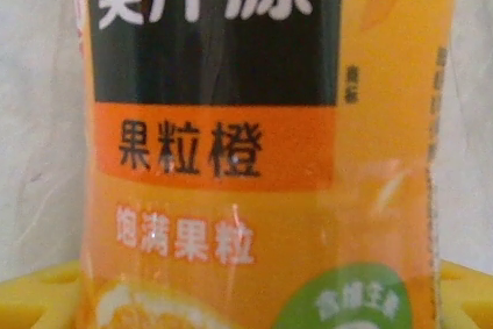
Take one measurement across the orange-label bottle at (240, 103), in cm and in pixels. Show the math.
Physical span ≈ 4.7 cm
Edge pixels: (87, 103), (438, 103)
Span in the image = 438 - 87 = 351 px
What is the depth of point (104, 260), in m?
0.06
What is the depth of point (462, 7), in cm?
12.4
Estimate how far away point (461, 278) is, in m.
0.08
